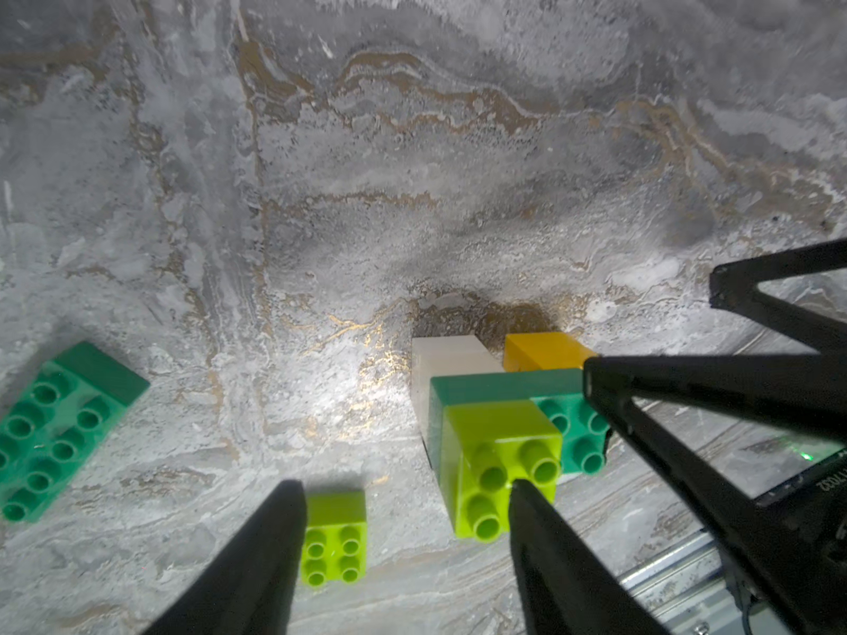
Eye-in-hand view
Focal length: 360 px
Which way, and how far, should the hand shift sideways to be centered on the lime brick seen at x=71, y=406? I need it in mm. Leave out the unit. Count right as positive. -130
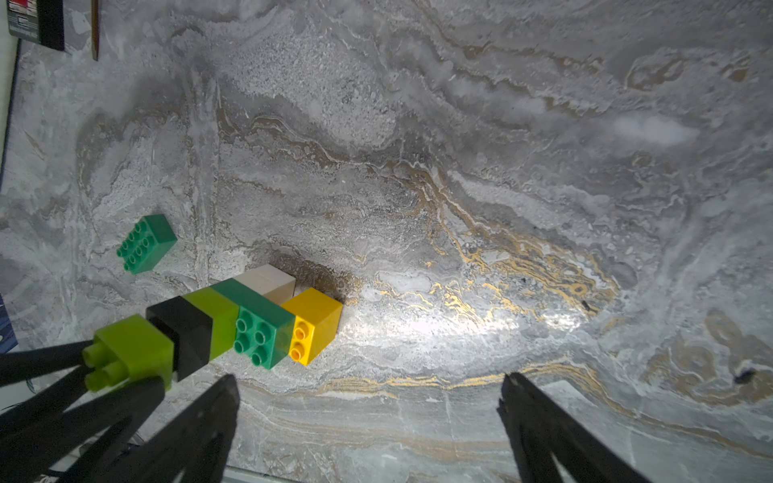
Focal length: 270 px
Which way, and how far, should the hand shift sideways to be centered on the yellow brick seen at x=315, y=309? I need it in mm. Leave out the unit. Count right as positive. -46
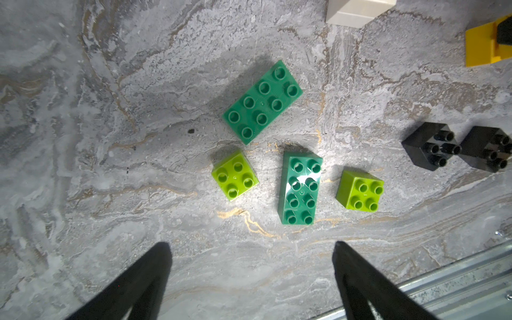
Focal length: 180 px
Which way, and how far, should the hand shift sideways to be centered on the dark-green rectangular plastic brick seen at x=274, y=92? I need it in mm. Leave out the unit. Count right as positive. 17
